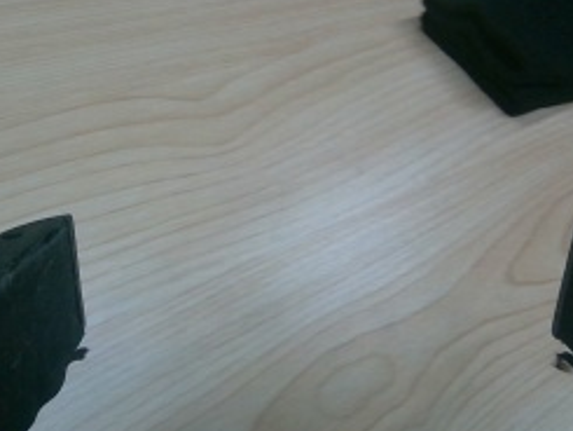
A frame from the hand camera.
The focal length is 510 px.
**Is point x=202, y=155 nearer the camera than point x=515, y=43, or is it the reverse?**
Point x=202, y=155

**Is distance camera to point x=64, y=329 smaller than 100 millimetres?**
Yes

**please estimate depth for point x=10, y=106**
~179 millimetres

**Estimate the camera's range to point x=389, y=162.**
~191 millimetres

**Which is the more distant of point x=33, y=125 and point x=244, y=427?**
Point x=33, y=125

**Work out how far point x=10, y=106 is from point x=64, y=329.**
~126 millimetres

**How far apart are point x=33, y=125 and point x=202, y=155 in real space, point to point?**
~60 millimetres

